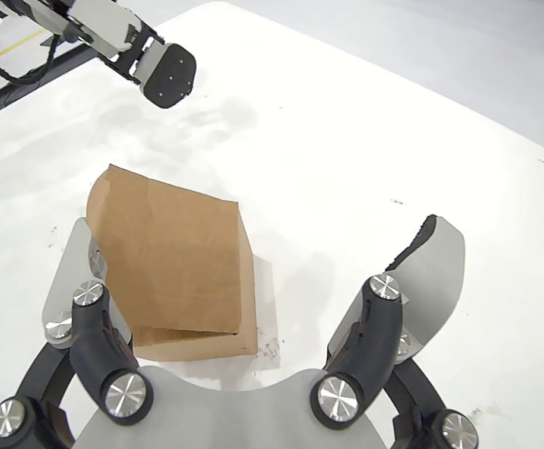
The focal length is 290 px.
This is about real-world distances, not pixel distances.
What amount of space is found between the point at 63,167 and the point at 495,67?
1.629 metres

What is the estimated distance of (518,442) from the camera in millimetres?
174

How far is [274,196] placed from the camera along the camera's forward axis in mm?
281

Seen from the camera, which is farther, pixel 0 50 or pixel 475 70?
pixel 0 50

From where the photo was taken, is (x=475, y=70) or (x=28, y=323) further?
(x=475, y=70)

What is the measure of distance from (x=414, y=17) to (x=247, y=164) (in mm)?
1751

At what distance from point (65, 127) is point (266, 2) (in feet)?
6.297

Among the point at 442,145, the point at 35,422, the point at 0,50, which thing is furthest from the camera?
the point at 0,50

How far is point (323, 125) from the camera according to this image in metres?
0.321

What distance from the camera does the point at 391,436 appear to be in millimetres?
182

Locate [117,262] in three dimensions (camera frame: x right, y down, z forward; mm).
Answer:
(-73, 18, 130)

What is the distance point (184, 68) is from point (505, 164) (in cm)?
31.0

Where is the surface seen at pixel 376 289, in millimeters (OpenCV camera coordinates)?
(28, 18, 82)

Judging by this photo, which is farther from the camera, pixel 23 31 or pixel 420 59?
pixel 23 31

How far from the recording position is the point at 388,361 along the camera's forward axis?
0.229 feet

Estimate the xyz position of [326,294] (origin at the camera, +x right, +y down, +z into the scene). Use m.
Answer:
(0.039, 0.054, 0.229)

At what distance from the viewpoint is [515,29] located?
1340 millimetres

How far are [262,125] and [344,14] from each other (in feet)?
5.551

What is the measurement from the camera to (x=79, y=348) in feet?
0.231

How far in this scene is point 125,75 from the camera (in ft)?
0.781

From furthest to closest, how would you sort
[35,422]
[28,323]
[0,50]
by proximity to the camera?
[0,50]
[28,323]
[35,422]

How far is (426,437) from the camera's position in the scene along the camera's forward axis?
68 millimetres

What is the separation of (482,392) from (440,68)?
4.786ft
